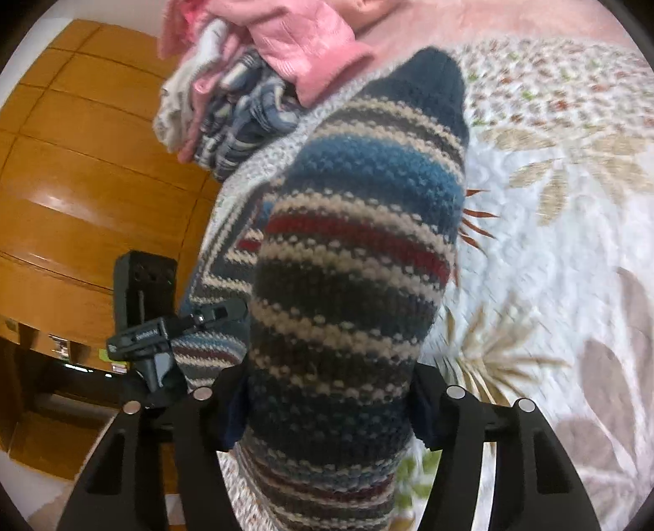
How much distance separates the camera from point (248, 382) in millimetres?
90

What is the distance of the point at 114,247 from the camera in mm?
1197

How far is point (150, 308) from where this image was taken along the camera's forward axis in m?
0.224

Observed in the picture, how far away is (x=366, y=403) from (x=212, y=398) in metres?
0.052

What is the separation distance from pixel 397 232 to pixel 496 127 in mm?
182

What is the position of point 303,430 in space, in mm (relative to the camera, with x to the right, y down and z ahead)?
(-8, 57, 76)

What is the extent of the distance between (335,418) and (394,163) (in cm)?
8.9

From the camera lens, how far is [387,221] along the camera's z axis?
8.0 centimetres

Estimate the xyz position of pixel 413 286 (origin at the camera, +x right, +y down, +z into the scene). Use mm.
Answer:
(28, 6, 79)

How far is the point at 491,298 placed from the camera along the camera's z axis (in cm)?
14.4

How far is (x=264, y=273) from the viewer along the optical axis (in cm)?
9.5

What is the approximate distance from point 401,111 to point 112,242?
175.4 centimetres

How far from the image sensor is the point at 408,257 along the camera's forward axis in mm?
79

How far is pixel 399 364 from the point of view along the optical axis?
3.11 inches

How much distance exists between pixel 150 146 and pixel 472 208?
1845 mm

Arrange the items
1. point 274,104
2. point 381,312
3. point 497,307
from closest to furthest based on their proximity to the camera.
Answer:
point 381,312
point 497,307
point 274,104

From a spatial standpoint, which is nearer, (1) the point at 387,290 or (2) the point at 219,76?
(1) the point at 387,290

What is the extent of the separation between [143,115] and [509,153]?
195.2 cm

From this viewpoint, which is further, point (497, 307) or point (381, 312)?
point (497, 307)

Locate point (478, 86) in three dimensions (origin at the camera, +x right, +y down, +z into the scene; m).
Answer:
(0.149, -0.180, 0.176)

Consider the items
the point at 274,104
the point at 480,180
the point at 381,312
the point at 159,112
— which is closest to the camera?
the point at 381,312

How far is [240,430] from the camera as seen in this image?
3.03 inches
